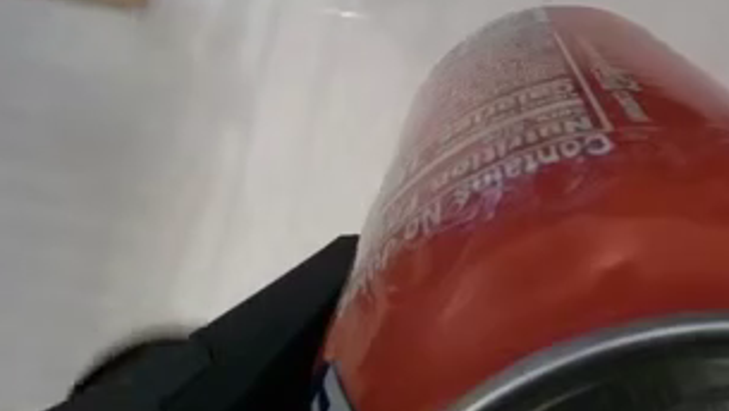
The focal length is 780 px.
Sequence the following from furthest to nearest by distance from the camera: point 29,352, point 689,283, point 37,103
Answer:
point 37,103 > point 29,352 > point 689,283

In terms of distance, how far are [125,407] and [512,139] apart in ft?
0.14

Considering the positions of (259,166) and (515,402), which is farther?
(259,166)

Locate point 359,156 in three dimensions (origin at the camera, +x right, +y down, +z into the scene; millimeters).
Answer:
(-1, -26, 407)

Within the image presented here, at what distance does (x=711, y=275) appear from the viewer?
60 millimetres

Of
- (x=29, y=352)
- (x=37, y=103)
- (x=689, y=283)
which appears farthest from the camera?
(x=37, y=103)

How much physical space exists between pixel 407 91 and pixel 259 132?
79 mm

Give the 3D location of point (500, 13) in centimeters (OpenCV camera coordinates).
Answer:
(7.7, -10.9, 42.9)

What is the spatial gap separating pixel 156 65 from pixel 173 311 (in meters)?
0.13

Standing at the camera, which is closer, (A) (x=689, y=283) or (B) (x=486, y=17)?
(A) (x=689, y=283)

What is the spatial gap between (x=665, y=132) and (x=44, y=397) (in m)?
0.36

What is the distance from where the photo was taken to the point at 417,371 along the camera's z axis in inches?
2.66

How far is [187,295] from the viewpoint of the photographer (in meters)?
0.39

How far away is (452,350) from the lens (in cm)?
6.6

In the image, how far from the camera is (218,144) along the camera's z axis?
41.2 cm

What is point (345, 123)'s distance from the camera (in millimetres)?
413

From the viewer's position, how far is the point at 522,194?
0.07m

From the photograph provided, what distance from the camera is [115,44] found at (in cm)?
43.0

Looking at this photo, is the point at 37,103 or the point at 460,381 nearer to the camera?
the point at 460,381

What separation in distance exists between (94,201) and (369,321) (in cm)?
35.3

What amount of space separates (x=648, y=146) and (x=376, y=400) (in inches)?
1.35

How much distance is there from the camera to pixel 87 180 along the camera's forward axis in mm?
409

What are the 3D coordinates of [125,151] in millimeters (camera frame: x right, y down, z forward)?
(-115, -28, 412)
